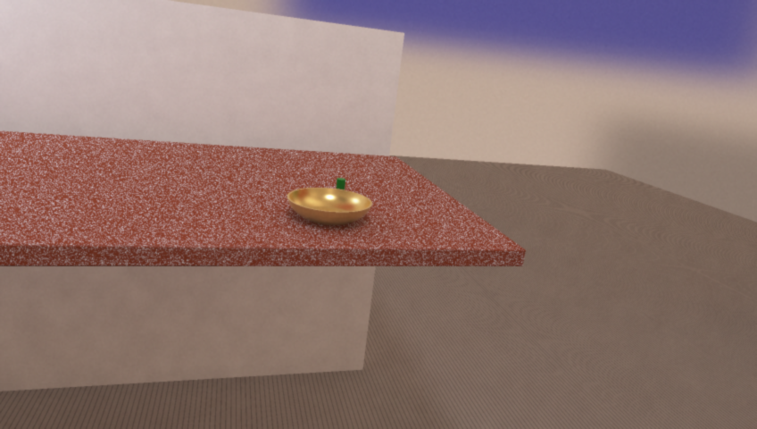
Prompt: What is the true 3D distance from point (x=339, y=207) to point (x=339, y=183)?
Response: Approximately 12.8 cm

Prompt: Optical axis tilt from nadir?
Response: Approximately 73°

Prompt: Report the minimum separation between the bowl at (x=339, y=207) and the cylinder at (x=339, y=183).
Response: Approximately 10.2 cm

